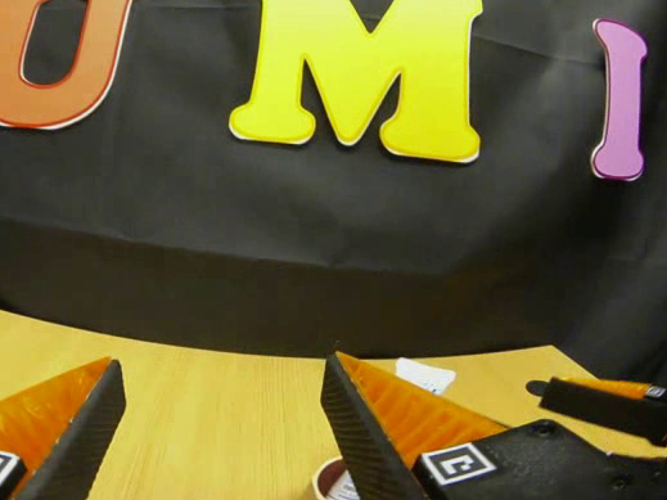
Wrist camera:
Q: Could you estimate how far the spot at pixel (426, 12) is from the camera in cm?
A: 48.8 cm.
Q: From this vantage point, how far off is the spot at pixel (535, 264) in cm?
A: 61.0 cm.
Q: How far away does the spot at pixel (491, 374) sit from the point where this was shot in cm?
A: 58.1 cm.
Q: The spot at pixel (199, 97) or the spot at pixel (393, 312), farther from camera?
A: The spot at pixel (393, 312).
